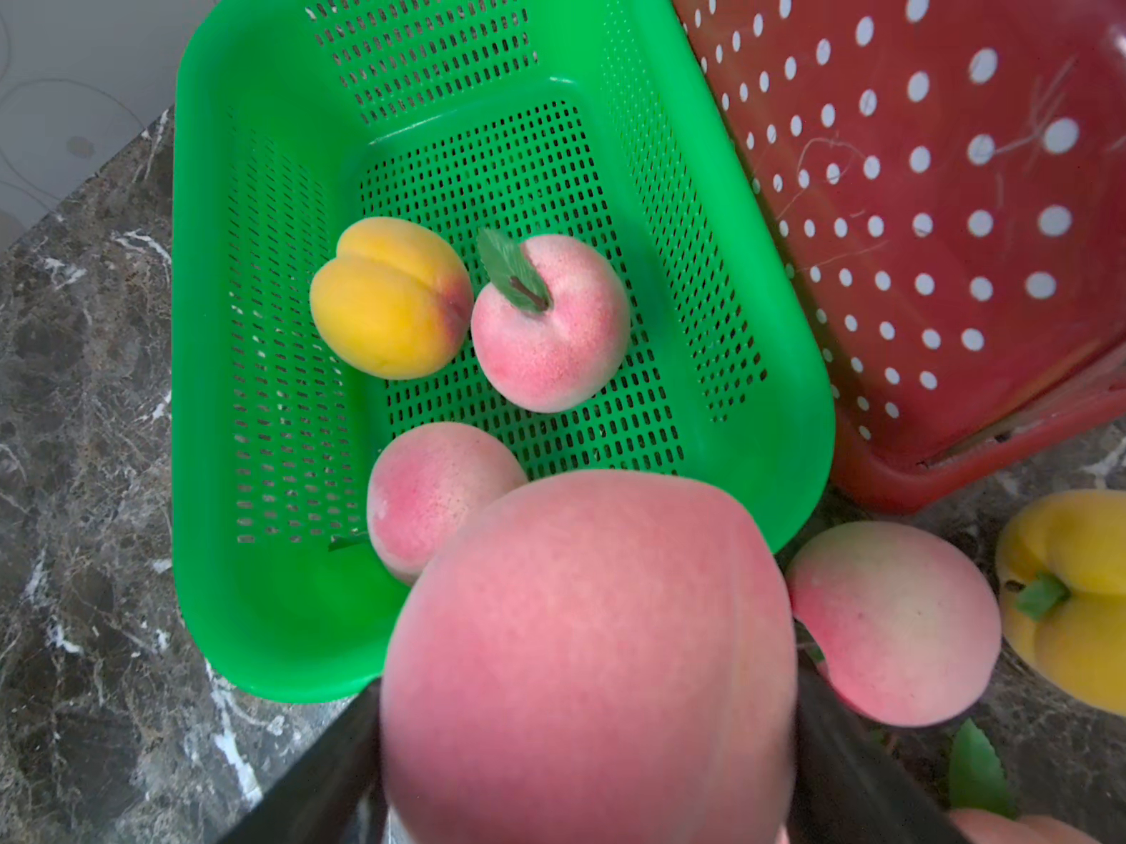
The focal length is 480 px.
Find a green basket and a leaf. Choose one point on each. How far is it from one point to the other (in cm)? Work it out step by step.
Green basket: at (525, 117), depth ≈ 34.9 cm
Leaf: at (977, 787), depth ≈ 20.7 cm
Offset in the image plane ≈ 41.4 cm
Depth offset = 34.9 − 20.7 = 14.2 cm
Distance = √(offset in the image plane² + depth offset²) = √(41.4² + 14.2²) = 43.8 cm
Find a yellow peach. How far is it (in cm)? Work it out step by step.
Position in the image: (391, 299)
Opposite edges: (352, 366), (437, 235)
Span in pixels = √((437 − 352)² + (366 − 235)²) = 156 px
True span ≈ 7.8 cm
Depth = focal length × true span / span in pixels = 480 × 7.8 / 156 = 24.0 cm
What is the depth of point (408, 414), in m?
0.30
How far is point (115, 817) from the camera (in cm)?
26.7
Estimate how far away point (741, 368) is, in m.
0.22
